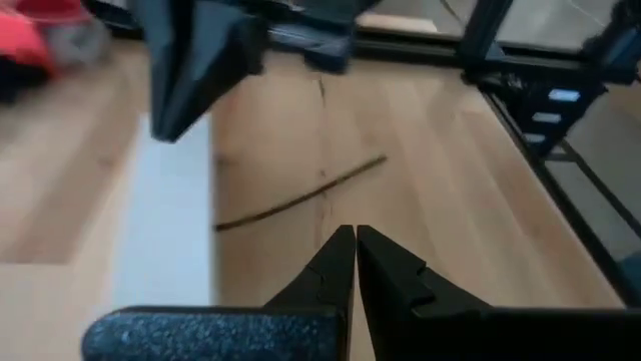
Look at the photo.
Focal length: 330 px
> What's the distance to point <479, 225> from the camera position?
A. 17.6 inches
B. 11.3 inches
B
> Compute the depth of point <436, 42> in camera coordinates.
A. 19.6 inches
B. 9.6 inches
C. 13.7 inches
A
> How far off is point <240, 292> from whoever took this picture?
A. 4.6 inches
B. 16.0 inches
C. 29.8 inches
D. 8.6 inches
D
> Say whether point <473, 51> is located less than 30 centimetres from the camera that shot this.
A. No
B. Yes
A
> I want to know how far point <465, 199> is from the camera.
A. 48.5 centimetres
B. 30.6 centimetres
B
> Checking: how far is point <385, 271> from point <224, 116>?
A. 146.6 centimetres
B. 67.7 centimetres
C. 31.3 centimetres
C
